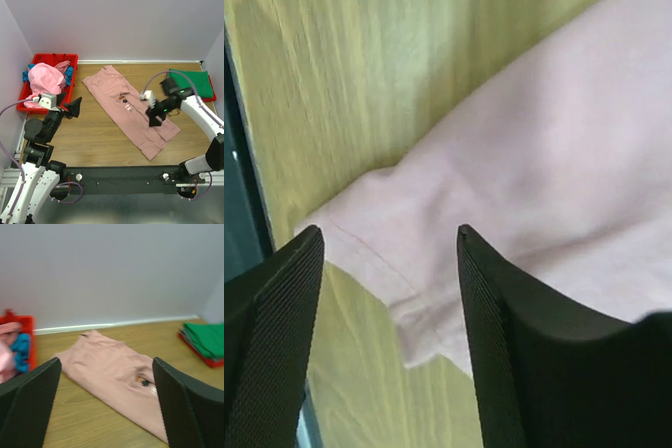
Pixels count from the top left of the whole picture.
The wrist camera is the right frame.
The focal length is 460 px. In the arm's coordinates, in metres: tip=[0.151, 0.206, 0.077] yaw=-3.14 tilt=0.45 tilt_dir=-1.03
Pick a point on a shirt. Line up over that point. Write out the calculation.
Shirt: at (613, 149)
Where the gripper would land: (428, 151)
Error right in the picture ≈ 0.075 m
Error up in the picture ≈ 0.011 m
Picture right, in the arm's axes = (cos(yaw), sin(yaw)) = (cos(-3.14), sin(-3.14)) = (-1.000, -0.002)
Picture up, in the arm's axes = (-sin(yaw), cos(yaw)) = (0.002, -1.000)
Move = error right × picture right + error up × picture up = 0.075 × (-1.000, -0.002) + 0.011 × (0.002, -1.000) = (-0.075, -0.011) m
Target = tip + move = (0.151, 0.206) + (-0.075, -0.011) = (0.076, 0.195) m
Length of the move = √((-0.075)² + (-0.011)²) = 0.076 m
Lined up already (within 0.02 m)? 0.076 ≥ 0.02, so no
